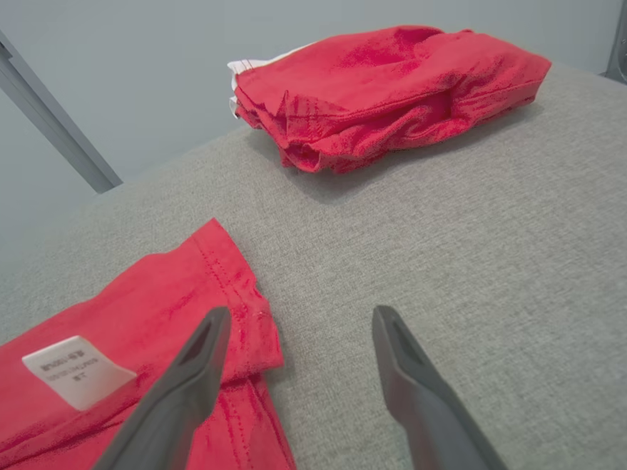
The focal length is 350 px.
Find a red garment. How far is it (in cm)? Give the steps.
Location: (376, 92)
Endpoints: (264, 129), (515, 46)
Apparent size = √((515 − 264)² + (129 − 46)²) = 264 px
Physical size ≈ 14.7 cm
Distance = focal length × physical size / apparent size = 350 × 14.7 / 264 = 19.5 cm
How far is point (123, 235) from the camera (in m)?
0.25
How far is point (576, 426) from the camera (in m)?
0.11
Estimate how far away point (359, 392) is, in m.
0.13
